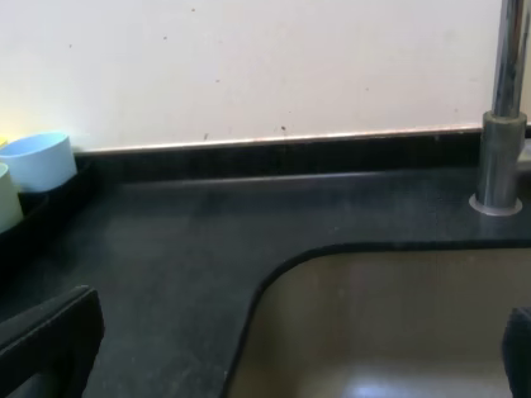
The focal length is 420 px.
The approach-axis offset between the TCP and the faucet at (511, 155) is 0.232 metres.
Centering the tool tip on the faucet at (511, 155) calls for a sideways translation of 0.154 metres right.
